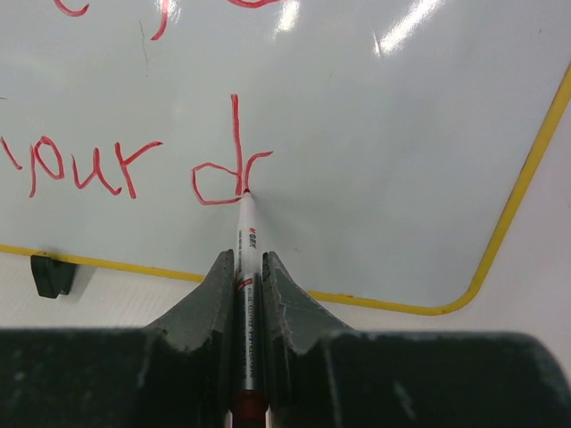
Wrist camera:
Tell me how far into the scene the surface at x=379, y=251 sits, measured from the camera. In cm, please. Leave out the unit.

21.8

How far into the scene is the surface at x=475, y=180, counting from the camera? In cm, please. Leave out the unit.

19.4

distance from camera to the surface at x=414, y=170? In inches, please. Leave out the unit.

7.7

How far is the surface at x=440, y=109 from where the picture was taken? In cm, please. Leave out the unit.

18.0

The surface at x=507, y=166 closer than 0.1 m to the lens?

No

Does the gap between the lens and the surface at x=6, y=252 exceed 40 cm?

No

